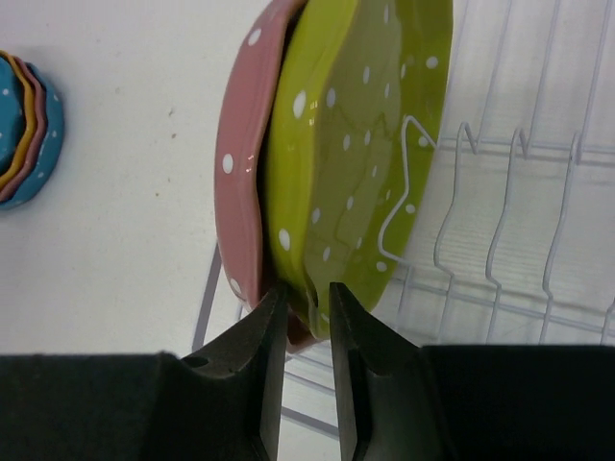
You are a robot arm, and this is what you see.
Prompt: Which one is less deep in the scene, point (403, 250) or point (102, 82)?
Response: point (403, 250)

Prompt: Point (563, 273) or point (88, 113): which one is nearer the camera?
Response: point (563, 273)

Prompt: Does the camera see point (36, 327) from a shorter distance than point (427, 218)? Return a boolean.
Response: False

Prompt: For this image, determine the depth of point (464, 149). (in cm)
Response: 28.4

